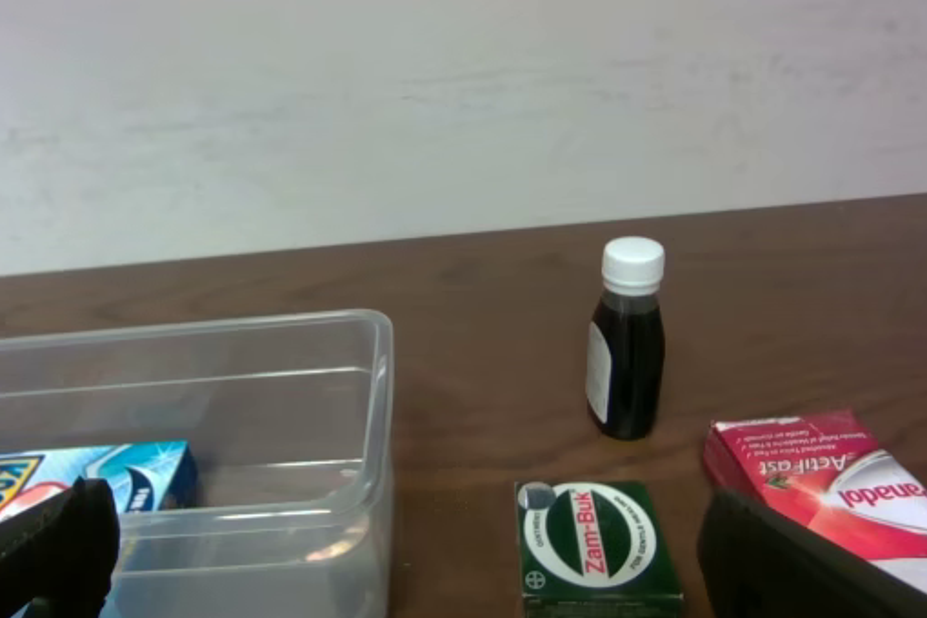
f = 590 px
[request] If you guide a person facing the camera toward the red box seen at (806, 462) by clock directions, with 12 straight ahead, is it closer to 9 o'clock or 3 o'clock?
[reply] 9 o'clock
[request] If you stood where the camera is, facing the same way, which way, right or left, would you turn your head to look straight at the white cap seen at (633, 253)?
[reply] right
